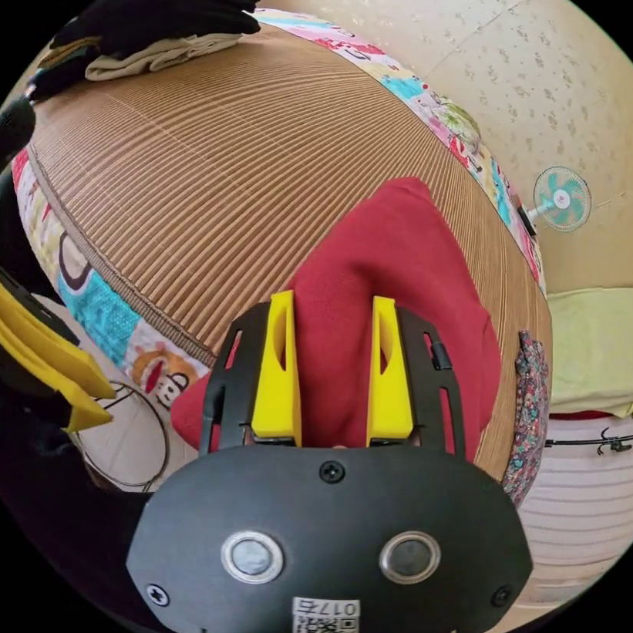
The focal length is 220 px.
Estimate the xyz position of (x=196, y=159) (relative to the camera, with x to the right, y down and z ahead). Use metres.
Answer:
(-0.129, -0.160, 0.171)

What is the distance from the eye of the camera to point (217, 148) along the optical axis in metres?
0.183

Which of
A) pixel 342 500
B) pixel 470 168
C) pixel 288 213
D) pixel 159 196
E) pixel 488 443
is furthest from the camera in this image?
pixel 470 168

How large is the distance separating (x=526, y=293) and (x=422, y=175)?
0.593 metres

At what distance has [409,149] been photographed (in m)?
0.363

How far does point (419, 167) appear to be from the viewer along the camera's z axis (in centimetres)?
35.9

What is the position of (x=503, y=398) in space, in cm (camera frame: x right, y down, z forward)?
(41.4, 19.1, 35.4)

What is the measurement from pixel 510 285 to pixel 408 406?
0.668 m

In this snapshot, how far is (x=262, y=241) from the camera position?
19.4cm

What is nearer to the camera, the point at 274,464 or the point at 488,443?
the point at 274,464

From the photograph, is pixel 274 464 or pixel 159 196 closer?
pixel 274 464

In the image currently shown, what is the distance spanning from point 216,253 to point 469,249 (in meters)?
0.464

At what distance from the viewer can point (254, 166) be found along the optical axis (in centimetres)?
20.1

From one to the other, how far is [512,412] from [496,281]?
337 mm

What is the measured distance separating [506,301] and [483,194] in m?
0.401

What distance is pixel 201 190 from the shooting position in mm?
172

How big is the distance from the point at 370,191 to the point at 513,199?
1293mm

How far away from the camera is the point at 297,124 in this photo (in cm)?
24.3

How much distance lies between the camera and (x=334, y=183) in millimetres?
250

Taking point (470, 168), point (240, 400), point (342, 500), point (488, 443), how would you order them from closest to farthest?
1. point (342, 500)
2. point (240, 400)
3. point (488, 443)
4. point (470, 168)

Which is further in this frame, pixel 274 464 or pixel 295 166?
pixel 295 166

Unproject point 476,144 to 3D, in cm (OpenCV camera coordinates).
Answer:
(74.1, -80.7, 63.6)

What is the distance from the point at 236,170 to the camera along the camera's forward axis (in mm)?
190
